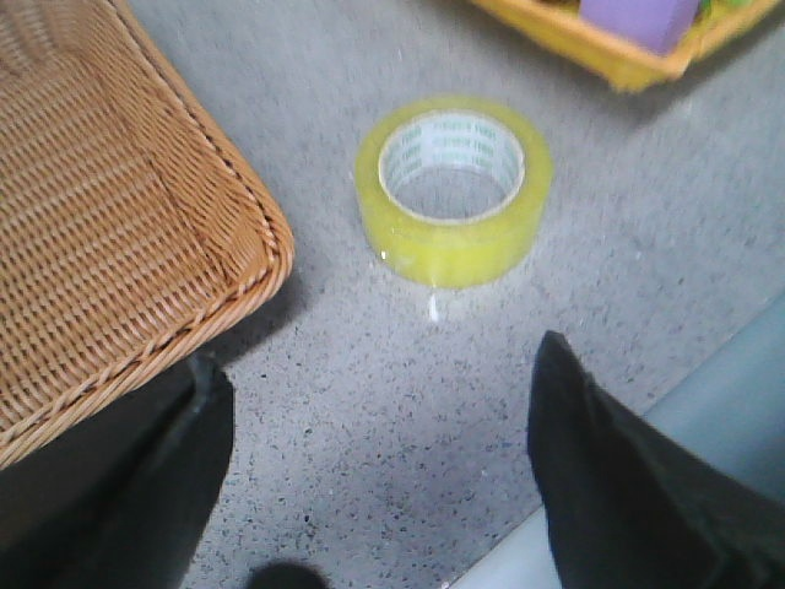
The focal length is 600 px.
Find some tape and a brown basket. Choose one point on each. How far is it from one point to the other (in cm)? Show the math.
Tape: pixel (445, 131), depth: about 37.0 cm
Brown basket: pixel (145, 238), depth: about 36.7 cm
Offset across the image: about 19.4 cm
Depth offset = 37.0 - 36.7 = 0.3 cm
Total distance = sqrt(offset across the image^2 + depth offset^2) = sqrt(19.4^2 + 0.3^2) = 19.4 cm
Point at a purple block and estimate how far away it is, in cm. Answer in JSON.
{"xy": [653, 23], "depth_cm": 37.6}
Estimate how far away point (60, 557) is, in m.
0.063
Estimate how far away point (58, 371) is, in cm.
32.7
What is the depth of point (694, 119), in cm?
40.0
